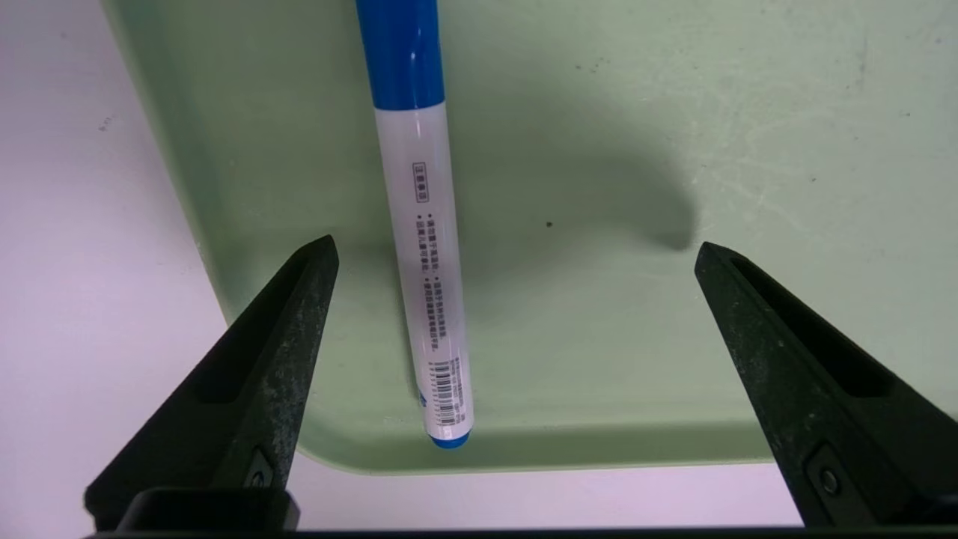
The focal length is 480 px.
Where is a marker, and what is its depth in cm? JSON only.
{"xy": [397, 21], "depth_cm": 9.2}
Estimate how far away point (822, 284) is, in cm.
14.0
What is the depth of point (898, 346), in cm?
15.2
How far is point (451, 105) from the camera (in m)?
0.114
